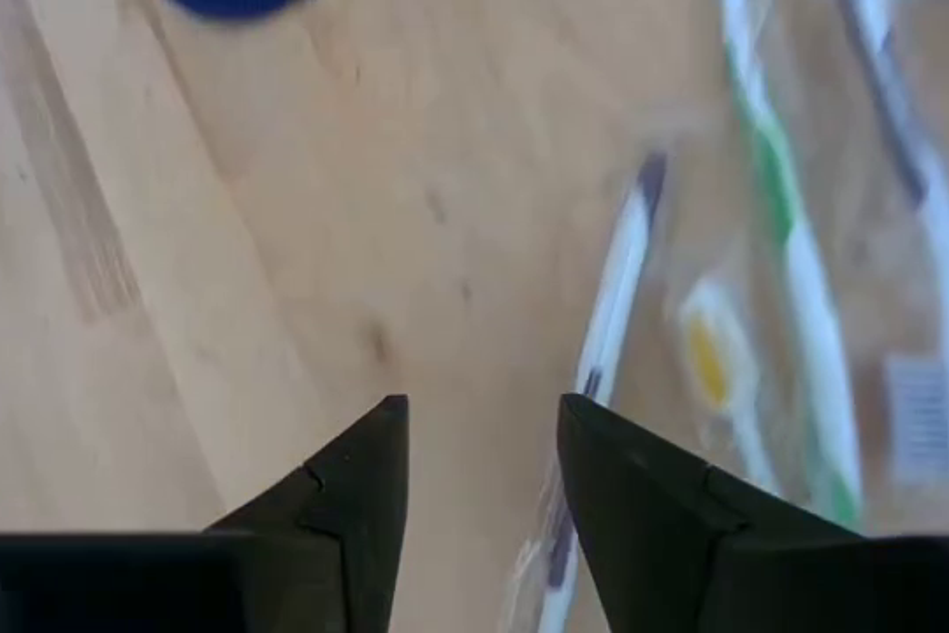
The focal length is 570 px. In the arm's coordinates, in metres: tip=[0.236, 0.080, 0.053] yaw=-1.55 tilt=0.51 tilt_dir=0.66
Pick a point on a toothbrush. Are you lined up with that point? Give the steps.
Toothbrush: at (835, 454)
Where the gripper would land: (524, 392)
Error right in the image ≈ 0.074 m
Error up in the image ≈ -0.012 m
Image right, in the arm's axes = (cos(yaw), sin(yaw)) = (cos(-1.55), sin(-1.55)) = (0.021, -1.000)
Image up, in the arm's axes = (-sin(yaw), cos(yaw)) = (1.000, 0.021)
Move = error right × image right + error up × image up = 0.074 × (0.021, -1.000) + (-0.012) × (1.000, 0.021) = (-0.010, -0.074) m
Target = tip + move = (0.236, 0.080) + (-0.010, -0.074) = (0.226, 0.006) m
Distance to move = √((-0.010)² + (-0.074)²) = 0.075 m
Lined up (within 0.02 m)? 0.075 ≥ 0.02, so no
